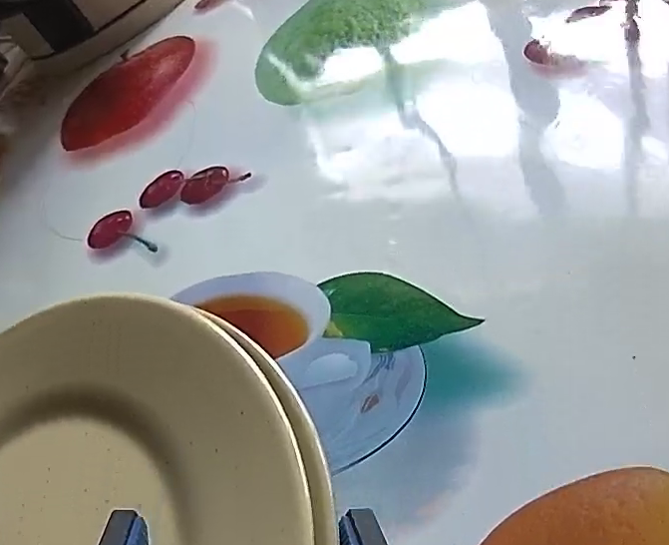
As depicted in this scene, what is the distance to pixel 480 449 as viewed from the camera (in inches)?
4.91

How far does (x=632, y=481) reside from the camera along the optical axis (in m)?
0.108

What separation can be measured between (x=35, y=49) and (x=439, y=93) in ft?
0.899

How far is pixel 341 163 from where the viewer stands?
194 millimetres

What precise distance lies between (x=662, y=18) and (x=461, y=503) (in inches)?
7.06

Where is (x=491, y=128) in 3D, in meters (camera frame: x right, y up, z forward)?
(0.048, 0.044, 0.179)

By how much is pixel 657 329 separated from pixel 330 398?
0.080m

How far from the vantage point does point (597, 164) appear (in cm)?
15.8

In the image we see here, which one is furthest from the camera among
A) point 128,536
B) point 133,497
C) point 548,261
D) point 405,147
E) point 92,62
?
point 92,62

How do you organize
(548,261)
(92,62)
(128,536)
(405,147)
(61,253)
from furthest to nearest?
(92,62) > (61,253) > (405,147) > (548,261) > (128,536)

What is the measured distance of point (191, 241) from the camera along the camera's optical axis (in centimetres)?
19.9

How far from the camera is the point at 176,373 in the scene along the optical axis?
5.02 inches

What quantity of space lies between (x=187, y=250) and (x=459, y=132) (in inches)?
3.71

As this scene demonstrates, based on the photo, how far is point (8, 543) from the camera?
126 mm

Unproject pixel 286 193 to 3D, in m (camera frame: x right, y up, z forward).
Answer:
(-0.015, 0.025, 0.195)

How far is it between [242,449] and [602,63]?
0.163 m

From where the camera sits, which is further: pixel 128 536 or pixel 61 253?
pixel 61 253

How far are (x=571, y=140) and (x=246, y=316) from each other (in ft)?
0.351

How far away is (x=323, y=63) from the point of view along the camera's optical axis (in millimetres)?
233

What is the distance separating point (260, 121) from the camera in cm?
22.4

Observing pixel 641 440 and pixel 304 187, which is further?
pixel 304 187

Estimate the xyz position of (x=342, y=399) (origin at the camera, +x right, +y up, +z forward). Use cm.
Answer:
(0.2, -3.0, 14.4)
